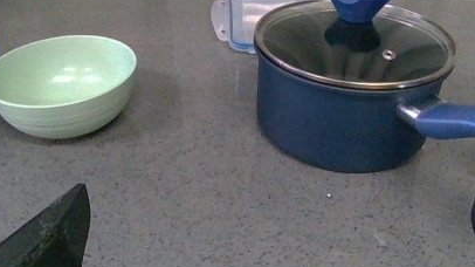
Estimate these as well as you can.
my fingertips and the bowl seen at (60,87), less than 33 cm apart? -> nope
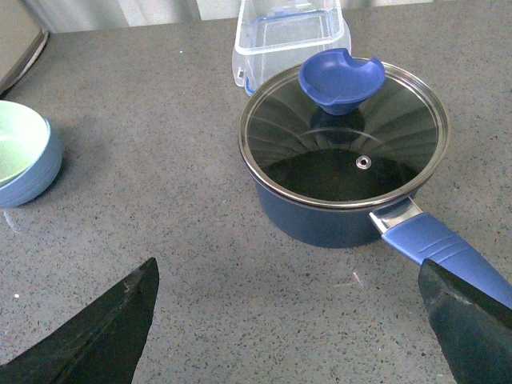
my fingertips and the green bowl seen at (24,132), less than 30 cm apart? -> nope
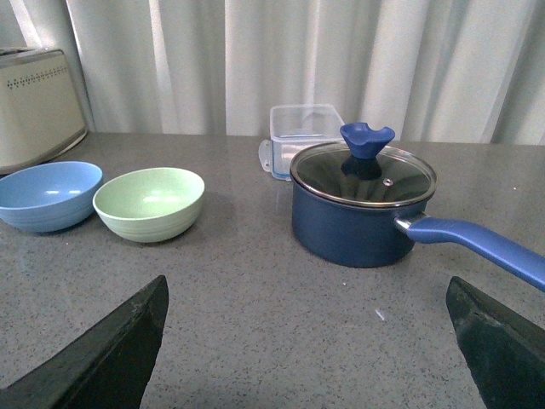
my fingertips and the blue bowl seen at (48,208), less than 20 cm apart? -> nope
